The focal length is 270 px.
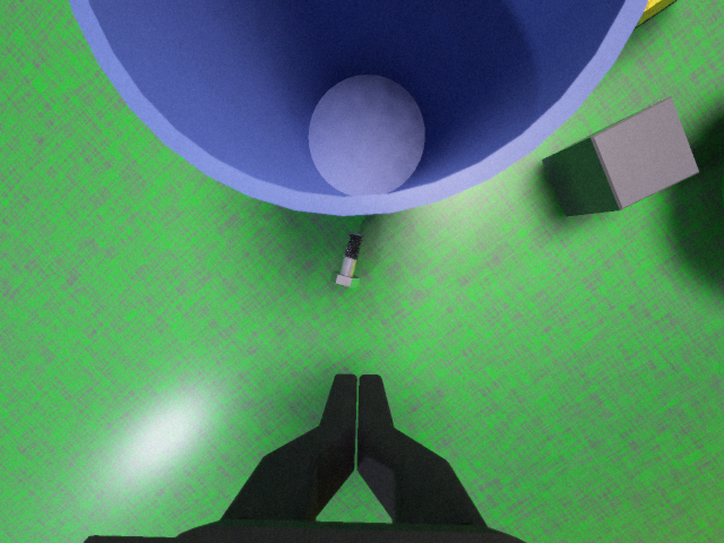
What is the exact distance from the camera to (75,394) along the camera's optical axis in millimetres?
157

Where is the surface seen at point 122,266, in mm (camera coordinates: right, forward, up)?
(-131, 146, 3)

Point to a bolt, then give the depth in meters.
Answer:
(348, 264), 0.131 meters

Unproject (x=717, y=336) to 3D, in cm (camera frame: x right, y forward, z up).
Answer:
(18.4, 13.8, -3.4)

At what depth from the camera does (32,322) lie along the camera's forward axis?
6.02 inches

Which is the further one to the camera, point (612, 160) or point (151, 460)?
point (151, 460)

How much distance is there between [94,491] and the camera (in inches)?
6.51

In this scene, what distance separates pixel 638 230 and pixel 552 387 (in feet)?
0.299

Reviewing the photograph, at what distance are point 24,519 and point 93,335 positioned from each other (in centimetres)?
13.8

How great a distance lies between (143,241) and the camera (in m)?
0.144

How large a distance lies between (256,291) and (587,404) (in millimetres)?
191

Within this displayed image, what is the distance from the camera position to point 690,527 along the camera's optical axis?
0.152m

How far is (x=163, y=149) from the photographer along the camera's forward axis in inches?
5.42

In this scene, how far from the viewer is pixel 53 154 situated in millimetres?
140

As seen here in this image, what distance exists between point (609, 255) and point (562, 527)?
0.522ft

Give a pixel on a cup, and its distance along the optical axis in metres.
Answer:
(354, 88), 0.127 metres

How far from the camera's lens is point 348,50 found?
0.111 metres

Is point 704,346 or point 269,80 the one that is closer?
point 269,80

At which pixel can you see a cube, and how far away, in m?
(622, 162), 0.101 m
